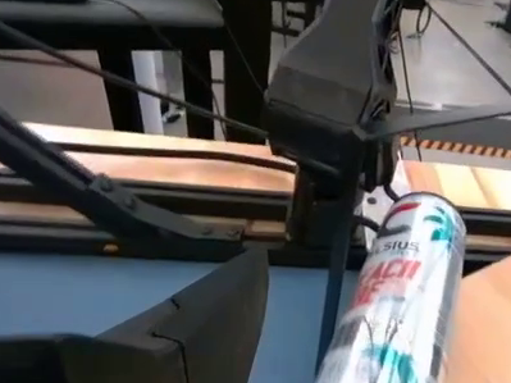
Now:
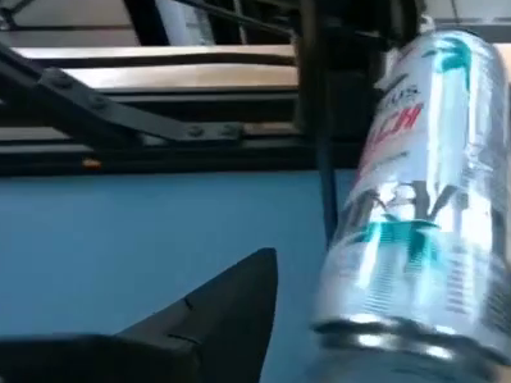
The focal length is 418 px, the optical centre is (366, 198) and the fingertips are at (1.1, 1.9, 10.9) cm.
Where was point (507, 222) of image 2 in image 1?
[442, 353]
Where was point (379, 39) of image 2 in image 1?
[365, 182]
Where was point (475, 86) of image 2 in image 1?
[450, 253]
